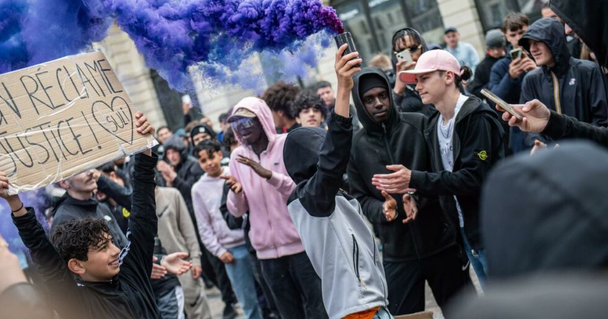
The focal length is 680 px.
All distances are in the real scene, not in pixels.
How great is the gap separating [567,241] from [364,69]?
11.8ft

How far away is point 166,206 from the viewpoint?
6.65 meters

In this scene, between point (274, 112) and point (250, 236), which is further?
point (274, 112)

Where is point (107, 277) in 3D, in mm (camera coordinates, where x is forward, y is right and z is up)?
(3398, -987, -595)

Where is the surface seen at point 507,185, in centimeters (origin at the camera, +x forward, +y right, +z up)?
(120, 36, -5)

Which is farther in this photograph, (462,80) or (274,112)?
(274,112)

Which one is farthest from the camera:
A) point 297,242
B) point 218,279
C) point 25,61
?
point 218,279

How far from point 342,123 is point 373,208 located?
1.29 meters

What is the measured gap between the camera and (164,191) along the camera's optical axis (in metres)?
6.75

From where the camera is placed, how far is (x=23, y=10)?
3816 mm

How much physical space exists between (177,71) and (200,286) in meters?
3.00

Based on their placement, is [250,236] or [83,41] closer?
[83,41]

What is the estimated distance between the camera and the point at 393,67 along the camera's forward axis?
6.70m

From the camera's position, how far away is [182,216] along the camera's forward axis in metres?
6.76

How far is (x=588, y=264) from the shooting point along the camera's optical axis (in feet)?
3.61

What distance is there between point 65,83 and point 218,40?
964mm

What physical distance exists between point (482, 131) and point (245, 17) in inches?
61.8

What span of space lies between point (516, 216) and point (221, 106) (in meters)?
18.1

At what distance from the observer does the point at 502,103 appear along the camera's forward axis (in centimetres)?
381

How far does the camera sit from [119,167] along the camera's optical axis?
9658 millimetres

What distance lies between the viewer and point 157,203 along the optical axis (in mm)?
6554

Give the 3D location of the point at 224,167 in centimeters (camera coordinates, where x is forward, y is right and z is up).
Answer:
(732, -86, -8)

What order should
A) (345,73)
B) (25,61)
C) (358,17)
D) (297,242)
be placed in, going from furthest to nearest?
(358,17), (297,242), (25,61), (345,73)
